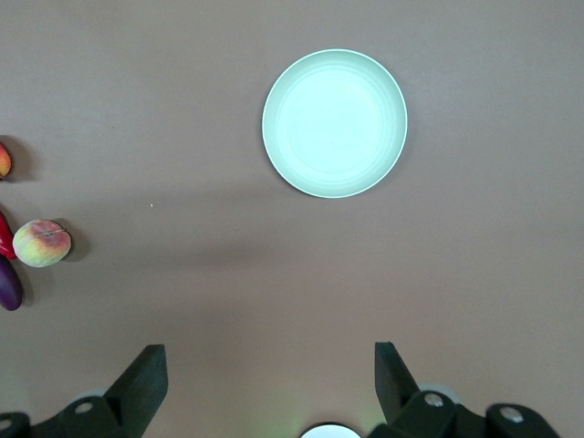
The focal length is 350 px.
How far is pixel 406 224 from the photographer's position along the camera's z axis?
593 mm

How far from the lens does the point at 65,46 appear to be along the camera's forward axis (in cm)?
55.3

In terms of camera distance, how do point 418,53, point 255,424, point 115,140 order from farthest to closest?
point 255,424, point 115,140, point 418,53

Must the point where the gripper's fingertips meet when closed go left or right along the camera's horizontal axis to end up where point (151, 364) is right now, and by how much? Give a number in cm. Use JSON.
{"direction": "left", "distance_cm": 4.3}

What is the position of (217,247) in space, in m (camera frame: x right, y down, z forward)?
(-0.134, 0.048, 0.618)

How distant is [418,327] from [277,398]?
0.302 metres

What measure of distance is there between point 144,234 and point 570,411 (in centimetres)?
85.1

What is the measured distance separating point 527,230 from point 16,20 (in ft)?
2.912

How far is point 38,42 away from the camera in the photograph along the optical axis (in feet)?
1.817

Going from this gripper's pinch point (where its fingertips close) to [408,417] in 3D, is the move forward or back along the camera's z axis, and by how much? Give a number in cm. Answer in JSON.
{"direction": "back", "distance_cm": 6.7}

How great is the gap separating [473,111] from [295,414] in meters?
0.633

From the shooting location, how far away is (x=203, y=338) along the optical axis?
25.96 inches

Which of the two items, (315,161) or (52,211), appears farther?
(52,211)

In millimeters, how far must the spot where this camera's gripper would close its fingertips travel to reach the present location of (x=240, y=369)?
562

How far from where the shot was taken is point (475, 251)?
0.599m

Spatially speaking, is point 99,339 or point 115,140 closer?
point 115,140

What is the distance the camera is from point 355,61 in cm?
52.8

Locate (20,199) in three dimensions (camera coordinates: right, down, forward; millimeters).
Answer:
(-481, -37, 614)

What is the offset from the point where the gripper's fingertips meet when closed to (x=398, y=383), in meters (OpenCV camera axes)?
(0.045, -0.006, -0.049)

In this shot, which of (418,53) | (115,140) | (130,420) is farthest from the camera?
(115,140)

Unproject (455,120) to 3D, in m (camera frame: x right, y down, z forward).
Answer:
(0.254, -0.157, 0.553)

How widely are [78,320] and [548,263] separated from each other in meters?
0.854

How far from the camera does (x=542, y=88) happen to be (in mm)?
537

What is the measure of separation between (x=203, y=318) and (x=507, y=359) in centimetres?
56.4

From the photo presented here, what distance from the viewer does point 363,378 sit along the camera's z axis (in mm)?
664

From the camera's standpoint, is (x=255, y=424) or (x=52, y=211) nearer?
(x=52, y=211)

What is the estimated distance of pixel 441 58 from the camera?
1.752 feet
